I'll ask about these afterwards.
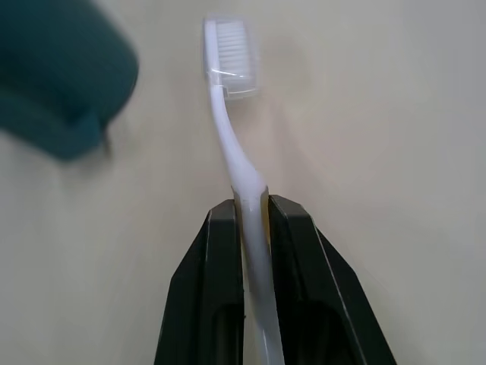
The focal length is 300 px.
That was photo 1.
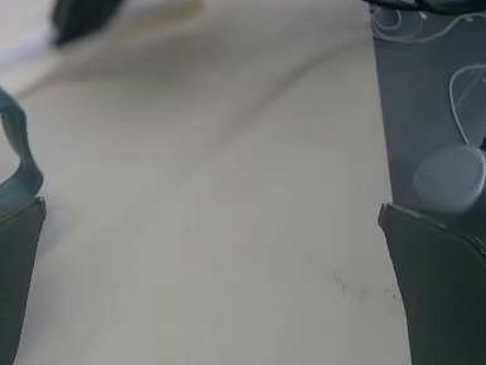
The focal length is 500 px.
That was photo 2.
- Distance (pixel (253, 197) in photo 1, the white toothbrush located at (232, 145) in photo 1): 0.024 m
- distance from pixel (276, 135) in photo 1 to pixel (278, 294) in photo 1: 0.073 m
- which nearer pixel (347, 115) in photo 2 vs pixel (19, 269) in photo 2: Pixel (19, 269) in photo 2
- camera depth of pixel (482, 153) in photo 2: 0.337 m
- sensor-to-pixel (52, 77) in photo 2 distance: 0.299 m
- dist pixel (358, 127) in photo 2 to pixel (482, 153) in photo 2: 0.086 m
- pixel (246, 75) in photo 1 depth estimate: 0.123 m
